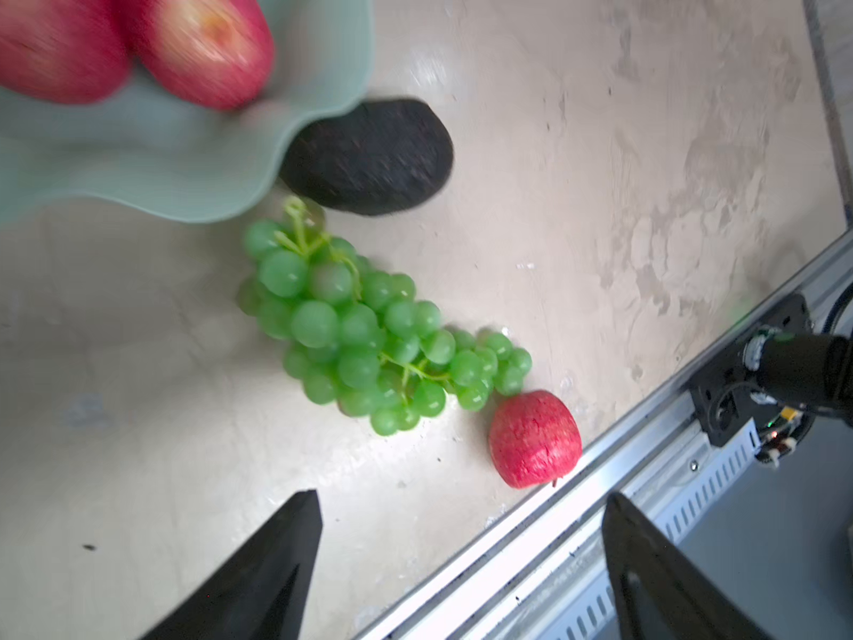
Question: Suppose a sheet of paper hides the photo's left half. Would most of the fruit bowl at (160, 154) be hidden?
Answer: yes

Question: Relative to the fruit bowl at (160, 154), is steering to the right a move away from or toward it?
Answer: away from

